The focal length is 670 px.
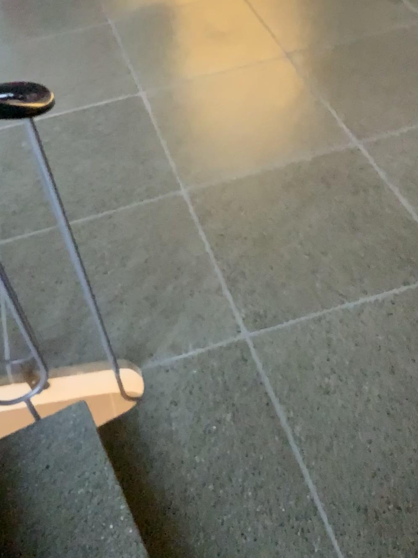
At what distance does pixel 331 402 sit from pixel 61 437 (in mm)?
687

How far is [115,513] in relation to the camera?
149 centimetres

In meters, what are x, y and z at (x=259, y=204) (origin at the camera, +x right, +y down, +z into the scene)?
(0.17, -0.26, 2.32)

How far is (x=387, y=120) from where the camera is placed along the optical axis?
2.55 meters

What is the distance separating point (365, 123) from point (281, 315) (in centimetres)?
98

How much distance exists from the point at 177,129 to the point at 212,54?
587 millimetres

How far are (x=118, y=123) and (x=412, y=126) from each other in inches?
45.7

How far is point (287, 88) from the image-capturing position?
2.77m

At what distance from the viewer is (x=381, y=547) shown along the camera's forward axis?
1525mm

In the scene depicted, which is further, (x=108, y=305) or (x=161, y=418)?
(x=108, y=305)

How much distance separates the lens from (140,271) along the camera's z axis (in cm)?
217

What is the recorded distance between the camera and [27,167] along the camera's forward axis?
8.51 feet

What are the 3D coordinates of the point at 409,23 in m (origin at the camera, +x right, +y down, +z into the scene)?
(0.93, -1.18, 3.04)

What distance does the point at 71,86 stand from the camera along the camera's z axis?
294 centimetres

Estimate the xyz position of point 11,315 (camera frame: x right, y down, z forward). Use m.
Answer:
(-0.57, 0.10, 1.95)

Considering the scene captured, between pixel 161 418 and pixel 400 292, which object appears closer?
pixel 161 418

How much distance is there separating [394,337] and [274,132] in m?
1.03

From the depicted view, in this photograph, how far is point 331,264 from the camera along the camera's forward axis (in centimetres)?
210

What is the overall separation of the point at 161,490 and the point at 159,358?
390mm

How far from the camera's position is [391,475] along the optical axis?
1.63 m
